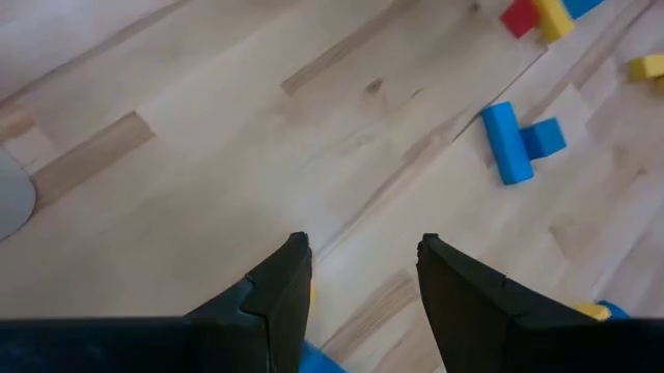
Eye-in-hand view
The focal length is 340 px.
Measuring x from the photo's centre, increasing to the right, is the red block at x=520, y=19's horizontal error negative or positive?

positive

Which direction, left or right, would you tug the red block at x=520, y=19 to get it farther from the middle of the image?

right

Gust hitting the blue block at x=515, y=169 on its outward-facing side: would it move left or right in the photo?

left

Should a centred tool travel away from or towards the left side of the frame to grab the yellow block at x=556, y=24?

away from

